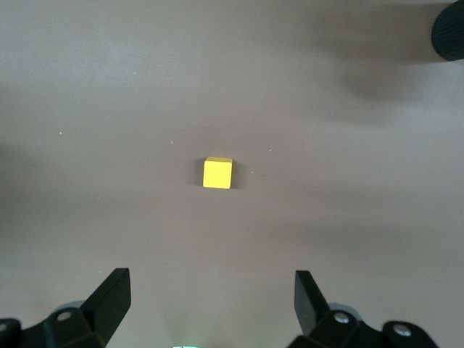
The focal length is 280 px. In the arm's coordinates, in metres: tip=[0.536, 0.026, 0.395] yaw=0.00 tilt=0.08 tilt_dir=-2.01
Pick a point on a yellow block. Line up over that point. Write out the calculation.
Yellow block: pixel (218, 172)
Going straight down, the gripper lands at: (233, 167)
Gap right in the picture ≈ -0.026 m
Gap up in the picture ≈ -0.002 m
Picture right, in the arm's axes = (cos(yaw), sin(yaw)) = (cos(0.00), sin(0.00)) = (1.000, 0.000)
Picture up, in the arm's axes = (-sin(yaw), cos(yaw)) = (0.000, 1.000)
Move = gap right × picture right + gap up × picture up = -0.026 × (1.000, 0.000) + (-0.002) × (0.000, 1.000) = (-0.026, -0.002) m
Target = tip + move = (0.536, 0.026) + (-0.026, -0.002) = (0.510, 0.024) m
Length of the move = √((-0.026)² + (-0.002)²) = 0.026 m
Lined up before moving (within 0.02 m)? 0.026 ≥ 0.02, so no
